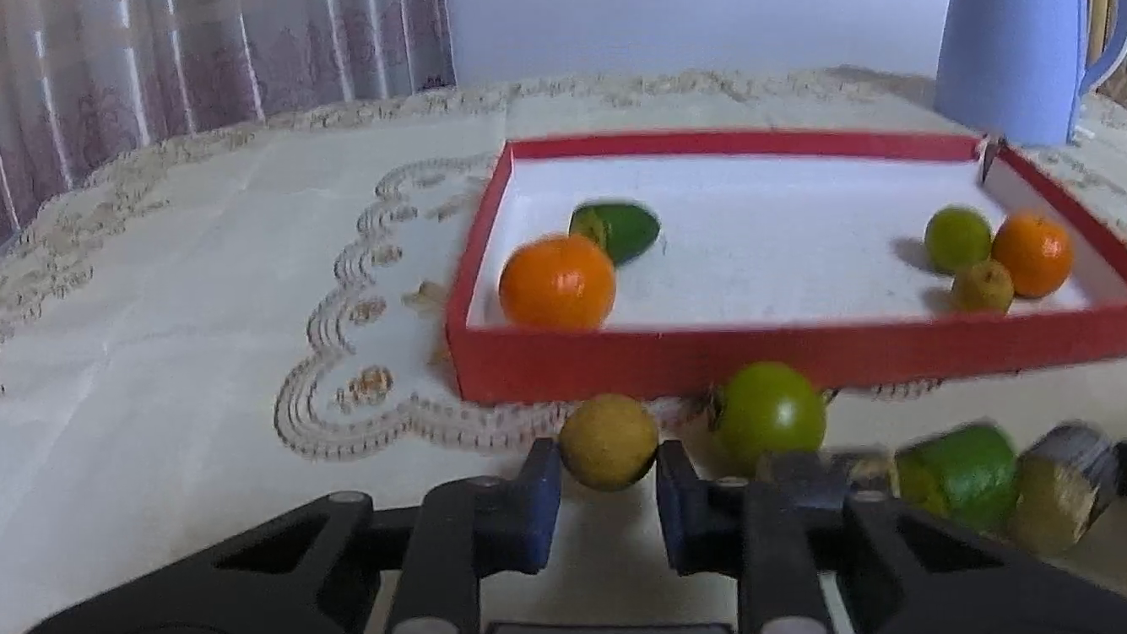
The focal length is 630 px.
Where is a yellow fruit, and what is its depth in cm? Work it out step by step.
Position in the image: (607, 441)
Edges: (575, 477), (643, 408)
Size in pixels = √((643 - 575)² + (477 - 408)²) = 97 px
True size ≈ 2.4 cm
Depth = focal length · true size / size in pixels = 630 · 2.4 / 97 = 15.6 cm
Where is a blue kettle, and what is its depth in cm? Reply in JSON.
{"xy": [1015, 72], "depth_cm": 45.5}
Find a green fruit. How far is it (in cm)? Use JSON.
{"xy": [766, 407], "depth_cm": 17.2}
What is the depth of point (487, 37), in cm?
121.0
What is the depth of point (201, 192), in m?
0.407
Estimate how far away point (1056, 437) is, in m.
0.148
